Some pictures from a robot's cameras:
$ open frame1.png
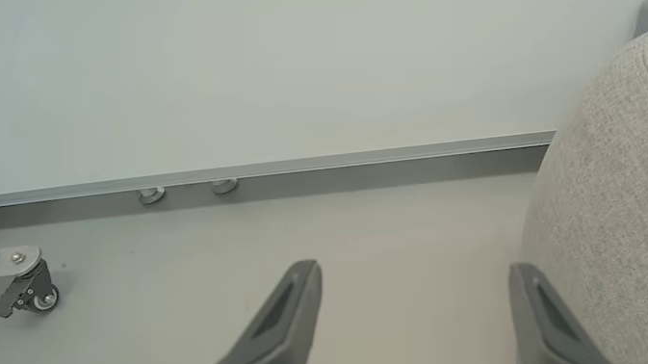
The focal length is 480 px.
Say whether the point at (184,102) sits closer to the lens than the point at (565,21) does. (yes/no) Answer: No.
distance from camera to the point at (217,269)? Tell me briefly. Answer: The point at (217,269) sits 61.3 centimetres from the camera.
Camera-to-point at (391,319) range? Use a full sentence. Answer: The photo places the point at (391,319) at a depth of 49.2 centimetres.
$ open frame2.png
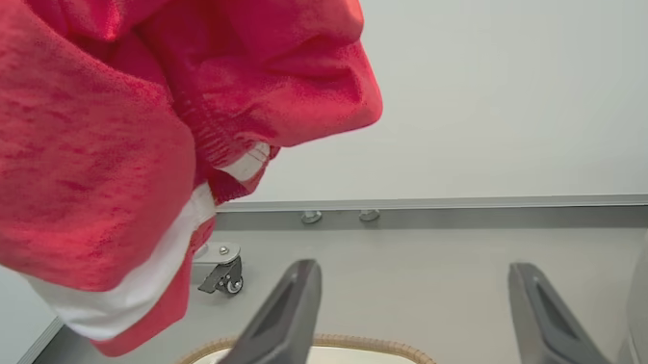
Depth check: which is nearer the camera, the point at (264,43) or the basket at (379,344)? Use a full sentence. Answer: From the camera's viewpoint, the closer of the point at (264,43) and the basket at (379,344) is the point at (264,43).
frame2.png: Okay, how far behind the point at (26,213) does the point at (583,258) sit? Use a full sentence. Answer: From the camera, the point at (583,258) is more distant than the point at (26,213) by 49.3 centimetres.
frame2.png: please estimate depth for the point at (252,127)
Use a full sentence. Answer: The range from the camera to the point at (252,127) is 19.5 centimetres.
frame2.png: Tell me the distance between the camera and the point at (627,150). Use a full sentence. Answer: The point at (627,150) appears at a camera distance of 60.4 centimetres.
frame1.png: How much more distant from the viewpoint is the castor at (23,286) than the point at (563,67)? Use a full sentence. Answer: The depth gap between the point at (563,67) and the farther castor at (23,286) is 9.9 centimetres.
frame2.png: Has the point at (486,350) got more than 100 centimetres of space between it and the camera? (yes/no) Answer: No.
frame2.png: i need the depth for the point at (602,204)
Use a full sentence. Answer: The range from the camera to the point at (602,204) is 65.9 centimetres.
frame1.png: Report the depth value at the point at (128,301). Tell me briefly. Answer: The depth of the point at (128,301) is 60.9 centimetres.
